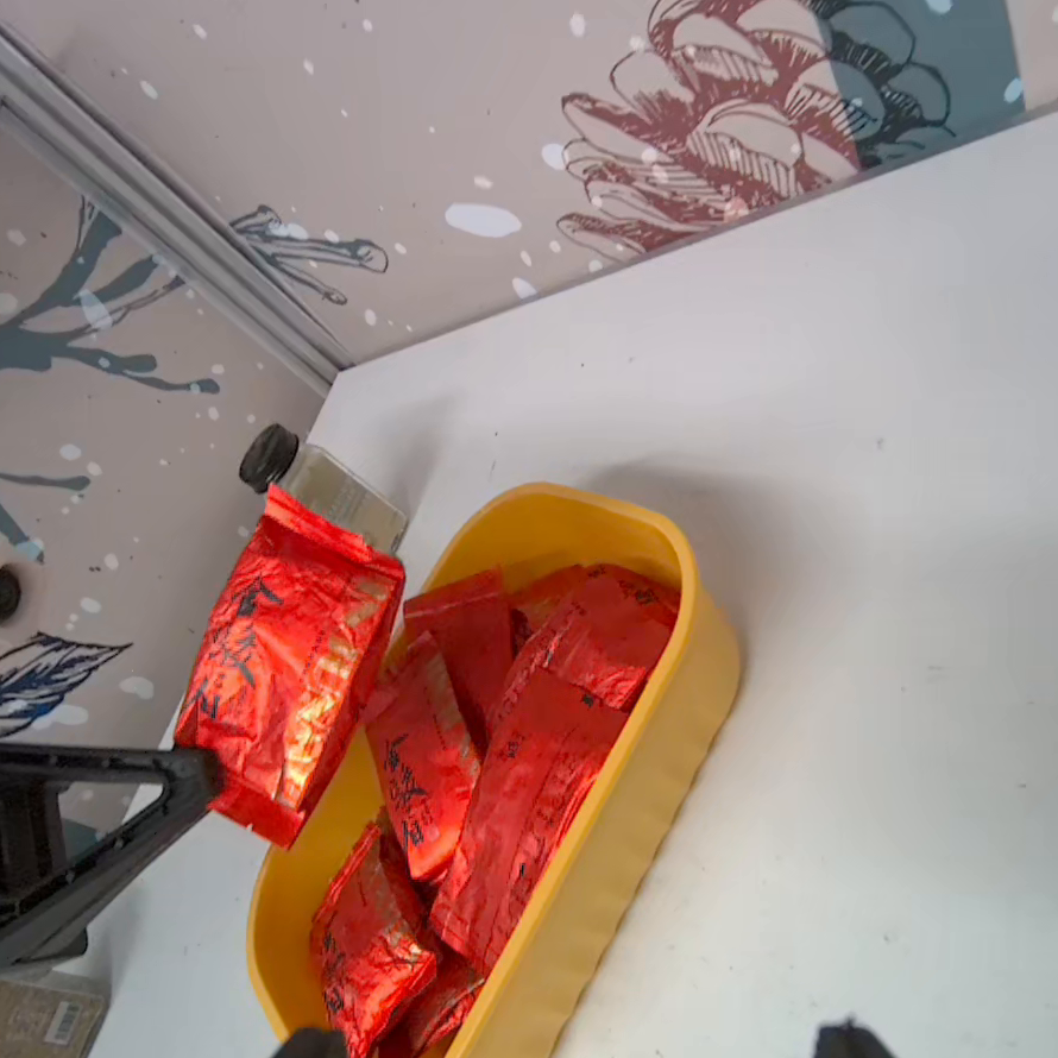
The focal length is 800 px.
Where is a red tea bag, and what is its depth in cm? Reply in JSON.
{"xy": [303, 615], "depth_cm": 26.4}
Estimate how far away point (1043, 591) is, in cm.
28.3
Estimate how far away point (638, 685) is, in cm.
29.5
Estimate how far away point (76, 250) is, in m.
0.67
